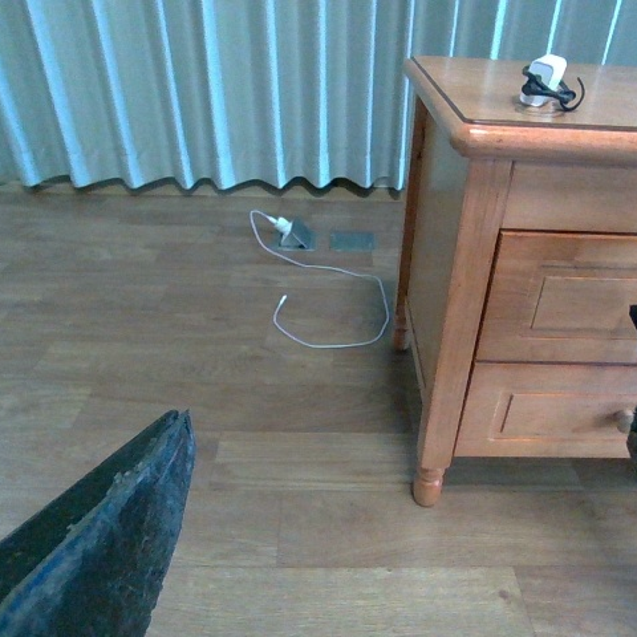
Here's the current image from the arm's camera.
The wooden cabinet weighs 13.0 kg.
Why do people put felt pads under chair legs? Felt pads help keep the chair legs from scratching the floor.
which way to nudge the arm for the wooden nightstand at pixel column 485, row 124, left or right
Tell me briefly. Should be right.
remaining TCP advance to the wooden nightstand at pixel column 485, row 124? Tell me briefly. 36.1 centimetres in the pointing direction.
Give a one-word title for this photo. Furniture
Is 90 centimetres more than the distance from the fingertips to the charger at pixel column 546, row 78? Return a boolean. True
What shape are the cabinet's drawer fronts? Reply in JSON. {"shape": "rectangular"}
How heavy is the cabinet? 13.0 kg
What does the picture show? A wooden cabinet with drawers stands on a wood-look floor near a pale blue curtain, with a white cable plugged into a floor outlet.
